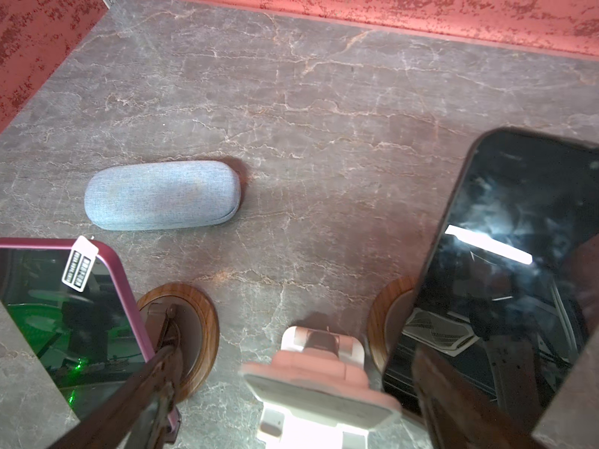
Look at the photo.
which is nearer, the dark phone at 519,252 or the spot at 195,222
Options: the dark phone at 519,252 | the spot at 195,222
the dark phone at 519,252
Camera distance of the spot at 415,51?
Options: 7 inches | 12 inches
12 inches
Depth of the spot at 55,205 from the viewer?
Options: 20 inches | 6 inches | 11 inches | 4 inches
11 inches
